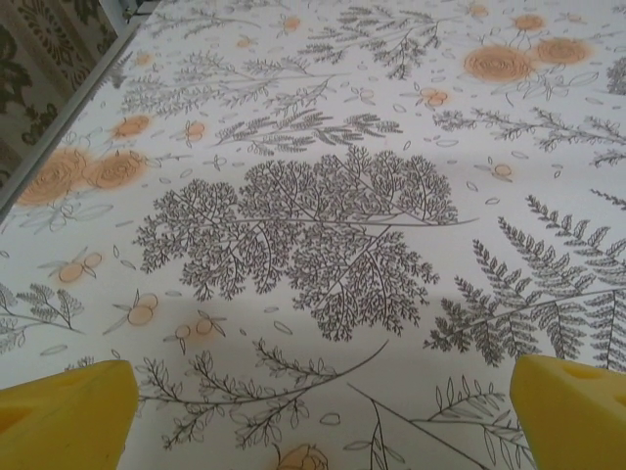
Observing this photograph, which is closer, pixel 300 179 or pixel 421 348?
pixel 421 348

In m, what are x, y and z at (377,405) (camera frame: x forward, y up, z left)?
(0.133, -0.060, -0.021)

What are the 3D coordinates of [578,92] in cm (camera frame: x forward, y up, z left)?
(21.5, 8.2, -15.0)

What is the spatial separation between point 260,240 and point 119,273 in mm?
68

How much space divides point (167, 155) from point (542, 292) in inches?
8.02

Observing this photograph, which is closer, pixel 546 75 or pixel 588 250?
pixel 588 250

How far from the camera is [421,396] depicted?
0.134 m

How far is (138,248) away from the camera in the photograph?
185 millimetres

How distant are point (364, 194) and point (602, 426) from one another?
13.7 cm

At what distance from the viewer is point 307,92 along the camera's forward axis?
0.243m

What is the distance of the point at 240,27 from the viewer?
0.303m

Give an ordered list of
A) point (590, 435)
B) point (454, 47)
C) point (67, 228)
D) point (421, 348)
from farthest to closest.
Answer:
1. point (454, 47)
2. point (67, 228)
3. point (421, 348)
4. point (590, 435)

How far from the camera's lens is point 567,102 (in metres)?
0.212

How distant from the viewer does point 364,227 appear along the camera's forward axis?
0.583 ft

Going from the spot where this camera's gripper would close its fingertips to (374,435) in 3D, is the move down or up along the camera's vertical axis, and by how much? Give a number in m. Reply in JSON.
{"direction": "down", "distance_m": 0.033}

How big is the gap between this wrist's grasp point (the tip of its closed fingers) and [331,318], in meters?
0.060

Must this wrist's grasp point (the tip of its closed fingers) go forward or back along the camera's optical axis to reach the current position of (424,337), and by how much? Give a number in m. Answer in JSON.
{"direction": "forward", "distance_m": 0.052}

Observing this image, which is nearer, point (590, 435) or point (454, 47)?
point (590, 435)

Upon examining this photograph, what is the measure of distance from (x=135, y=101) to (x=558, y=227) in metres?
0.264

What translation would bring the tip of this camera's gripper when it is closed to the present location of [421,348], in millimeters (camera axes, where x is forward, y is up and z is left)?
(50, -8, -38)

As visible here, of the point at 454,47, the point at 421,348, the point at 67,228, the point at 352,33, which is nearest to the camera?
the point at 421,348

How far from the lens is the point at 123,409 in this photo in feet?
0.294

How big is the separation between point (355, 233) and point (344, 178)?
0.035m

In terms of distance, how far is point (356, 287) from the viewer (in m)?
0.161

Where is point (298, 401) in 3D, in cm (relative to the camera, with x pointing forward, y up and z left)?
(13.7, -6.0, 0.6)

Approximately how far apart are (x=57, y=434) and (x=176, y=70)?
0.873 feet

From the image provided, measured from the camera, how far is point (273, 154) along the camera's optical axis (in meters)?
0.213
